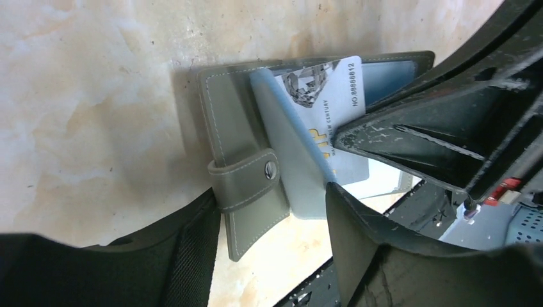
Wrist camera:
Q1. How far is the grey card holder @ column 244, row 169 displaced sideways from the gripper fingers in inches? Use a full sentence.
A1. The off-center distance of the grey card holder from the gripper centerline is 0.6 in left.

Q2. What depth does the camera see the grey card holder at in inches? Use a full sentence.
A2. The distance from the camera to the grey card holder comes out to 5.0 in.

